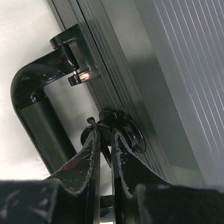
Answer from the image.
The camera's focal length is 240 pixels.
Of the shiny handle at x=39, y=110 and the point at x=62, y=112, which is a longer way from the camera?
The point at x=62, y=112.
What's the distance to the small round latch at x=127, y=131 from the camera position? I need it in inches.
6.1 inches.
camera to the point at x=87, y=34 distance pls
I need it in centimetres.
14.5 centimetres.
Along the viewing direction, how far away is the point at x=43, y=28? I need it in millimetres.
186 millimetres.
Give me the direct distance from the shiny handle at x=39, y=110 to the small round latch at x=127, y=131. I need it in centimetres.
6.5 centimetres.
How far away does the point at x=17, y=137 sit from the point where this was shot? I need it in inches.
7.2 inches.
